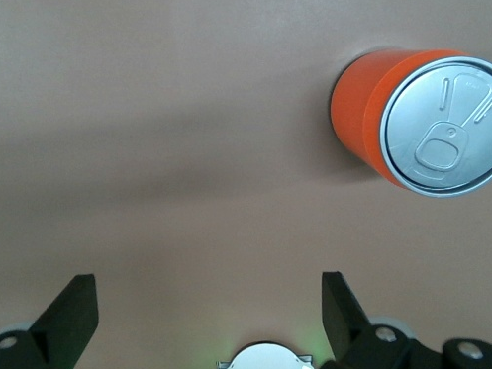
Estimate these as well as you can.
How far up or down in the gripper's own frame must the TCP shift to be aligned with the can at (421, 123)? It's 0.045 metres up.
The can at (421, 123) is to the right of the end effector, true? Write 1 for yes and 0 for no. 1
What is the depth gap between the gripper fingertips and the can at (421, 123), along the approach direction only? Close to 0.285 metres.
